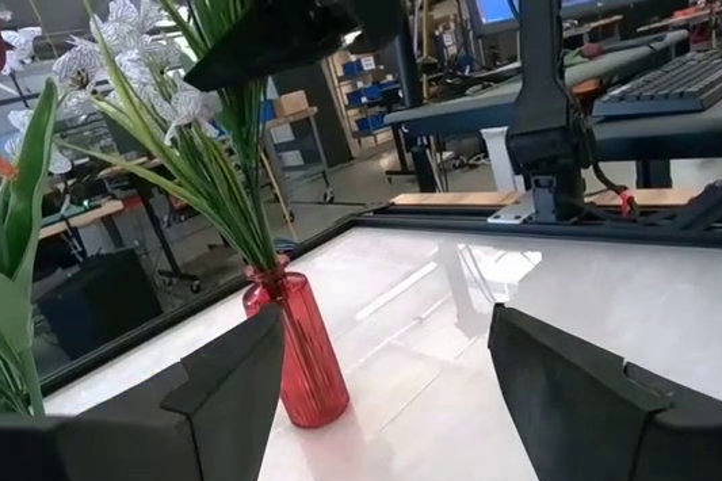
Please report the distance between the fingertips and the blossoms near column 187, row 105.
0.207 metres
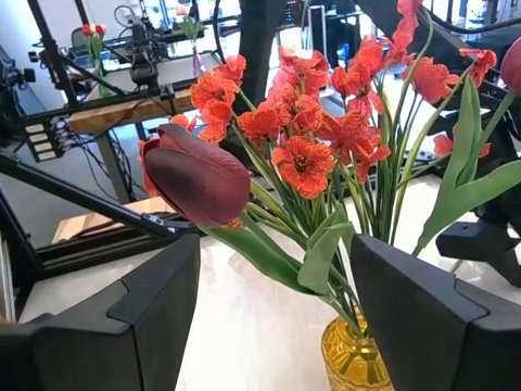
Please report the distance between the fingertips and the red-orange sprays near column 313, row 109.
0.110 metres
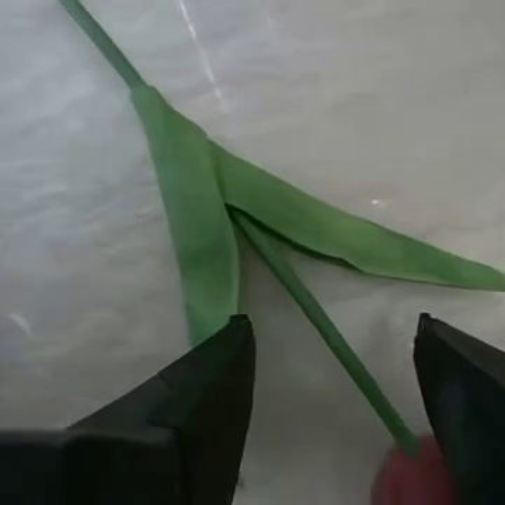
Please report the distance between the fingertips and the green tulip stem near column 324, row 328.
0.018 metres
